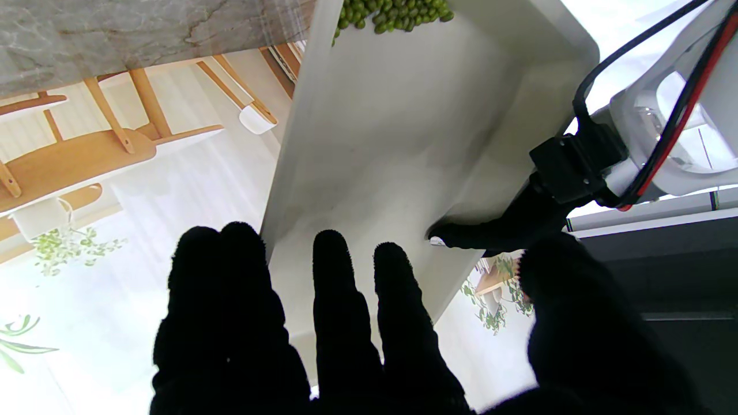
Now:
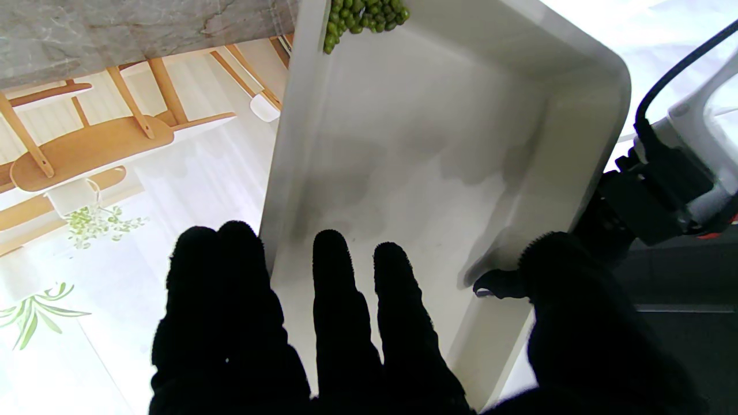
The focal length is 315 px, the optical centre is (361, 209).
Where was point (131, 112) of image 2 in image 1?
[110, 125]
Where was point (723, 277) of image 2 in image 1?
[720, 283]
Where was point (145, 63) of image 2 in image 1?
[126, 74]
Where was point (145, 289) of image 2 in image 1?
[121, 317]
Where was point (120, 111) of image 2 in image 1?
[97, 124]
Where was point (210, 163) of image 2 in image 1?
[195, 178]
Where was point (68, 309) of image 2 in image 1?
[33, 345]
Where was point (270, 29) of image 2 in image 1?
[259, 39]
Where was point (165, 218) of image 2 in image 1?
[145, 239]
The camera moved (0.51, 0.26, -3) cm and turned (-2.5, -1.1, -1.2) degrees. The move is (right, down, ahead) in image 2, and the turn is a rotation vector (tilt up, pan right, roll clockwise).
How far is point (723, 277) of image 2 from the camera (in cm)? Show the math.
Same point in image 1: (720, 283)
Lens distortion: too large to triangulate
Depth: about 239.8 cm
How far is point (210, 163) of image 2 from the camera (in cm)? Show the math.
Same point in image 1: (195, 178)
Lens distortion: small
Corrected for the turn = (195, 178) rotated by (2.5, 1.1, 1.2) degrees = (203, 161)
Shift in x = 203 - 210 = -7 px, too small to triangulate
Depth: about 45.1 cm
